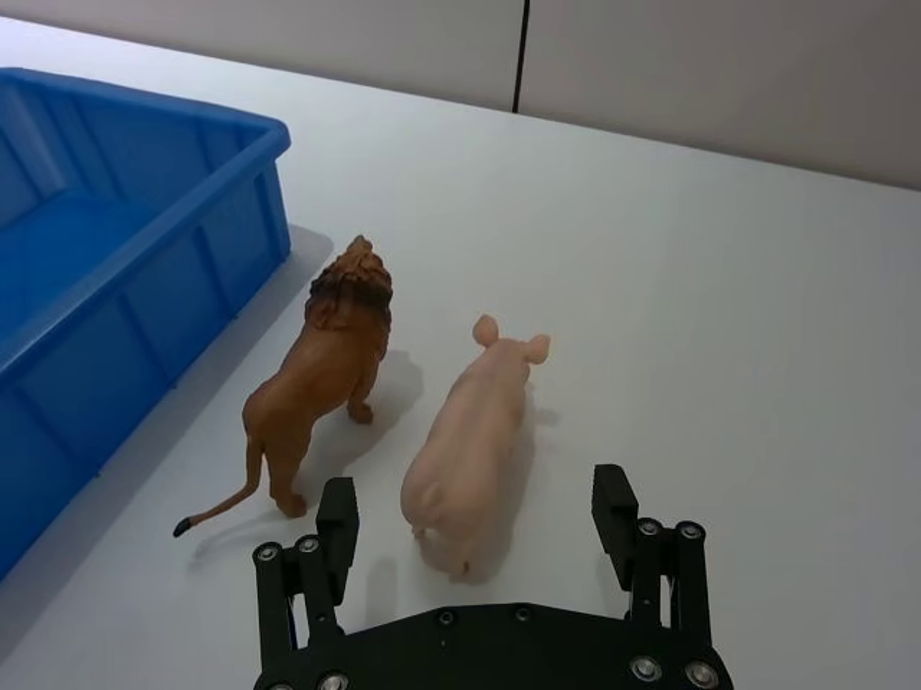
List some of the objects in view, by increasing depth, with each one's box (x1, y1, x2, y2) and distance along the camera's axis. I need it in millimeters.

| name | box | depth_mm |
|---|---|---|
| pink pig figurine | [400, 315, 550, 576] | 182 |
| brown lion figurine | [174, 236, 393, 538] | 211 |
| blue plastic bin | [0, 69, 289, 578] | 326 |

